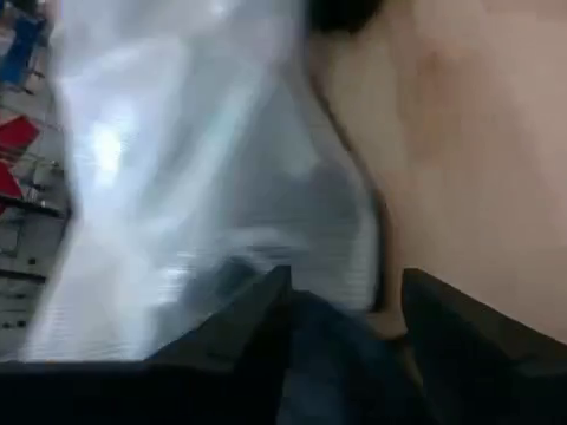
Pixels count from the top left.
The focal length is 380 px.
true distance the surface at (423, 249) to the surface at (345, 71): 13.2 centimeters
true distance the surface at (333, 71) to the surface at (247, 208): 12.7 centimeters
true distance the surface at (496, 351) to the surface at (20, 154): 466.5 centimeters
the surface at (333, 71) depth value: 25.2 centimeters
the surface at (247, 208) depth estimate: 17.9 centimeters
